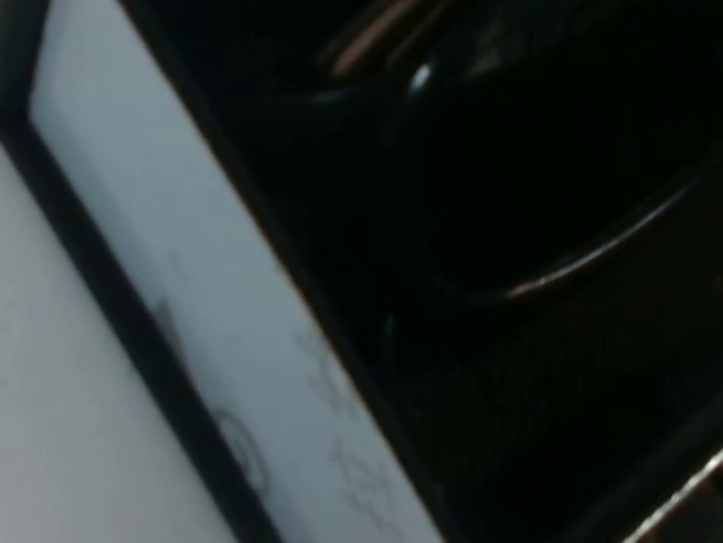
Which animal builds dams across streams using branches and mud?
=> The beaver
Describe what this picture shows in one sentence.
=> It is a dark, blurry close-up of a glossy black object with a curved, shiny edge, next to a slanted pale band with faint markings and a dark border.
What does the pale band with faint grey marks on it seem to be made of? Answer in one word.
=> Paper
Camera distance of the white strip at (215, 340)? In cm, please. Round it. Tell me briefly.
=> Approximately 10 centimeters.
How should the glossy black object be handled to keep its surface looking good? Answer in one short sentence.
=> Hold it gently and keep it away from anything that could scratch its shiny surface.
